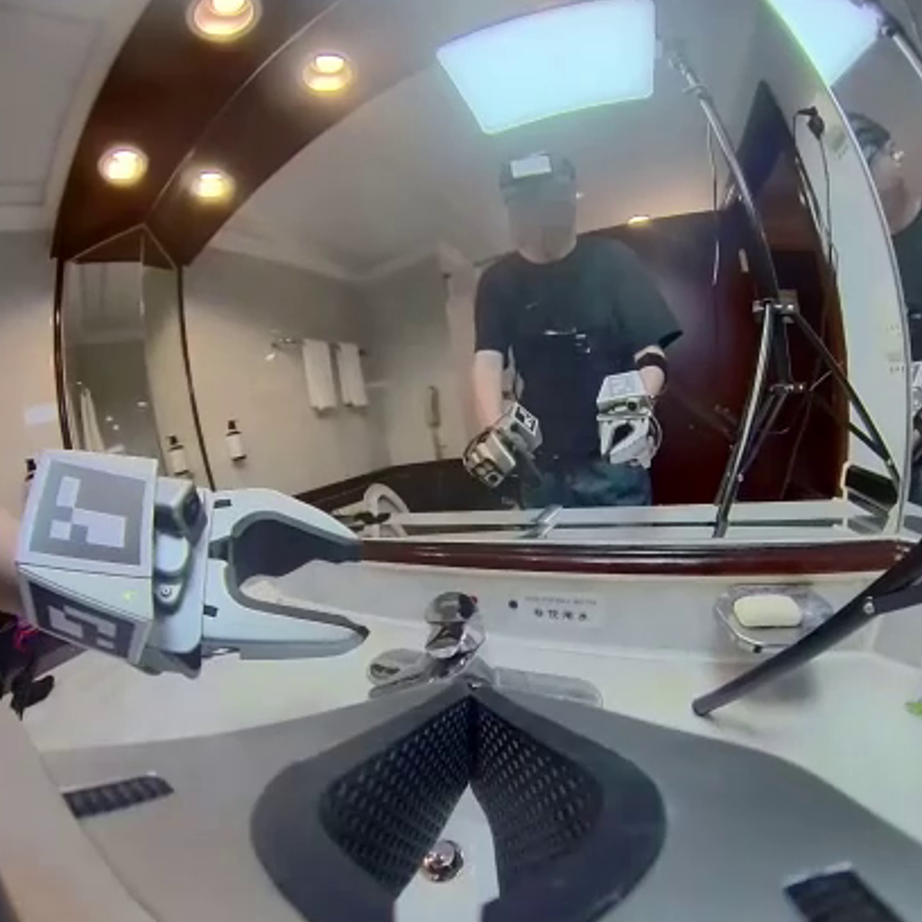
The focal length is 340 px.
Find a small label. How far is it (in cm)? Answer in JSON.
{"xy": [570, 611], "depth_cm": 37.0}
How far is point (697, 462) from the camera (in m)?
1.298
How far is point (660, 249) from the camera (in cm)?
119.9
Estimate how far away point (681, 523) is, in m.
0.706
